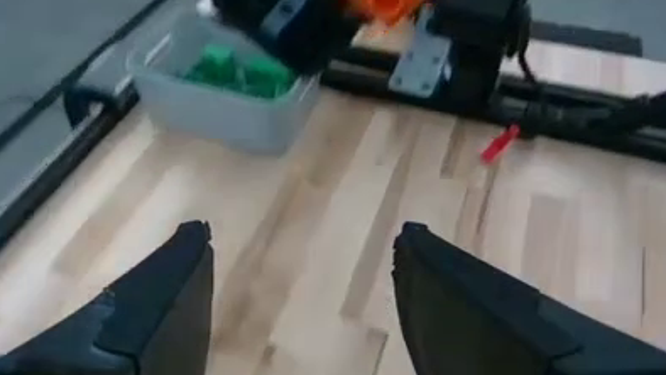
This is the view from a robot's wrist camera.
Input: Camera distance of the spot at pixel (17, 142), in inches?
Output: 69.4
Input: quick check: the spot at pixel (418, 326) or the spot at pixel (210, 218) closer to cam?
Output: spot at pixel (418, 326)
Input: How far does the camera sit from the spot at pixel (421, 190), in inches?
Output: 22.1
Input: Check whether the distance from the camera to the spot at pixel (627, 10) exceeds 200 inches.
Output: No
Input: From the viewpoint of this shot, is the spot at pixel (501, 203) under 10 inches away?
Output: No
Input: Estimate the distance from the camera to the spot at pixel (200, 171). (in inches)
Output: 22.4
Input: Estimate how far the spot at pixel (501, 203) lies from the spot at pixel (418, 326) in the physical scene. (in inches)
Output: 18.9
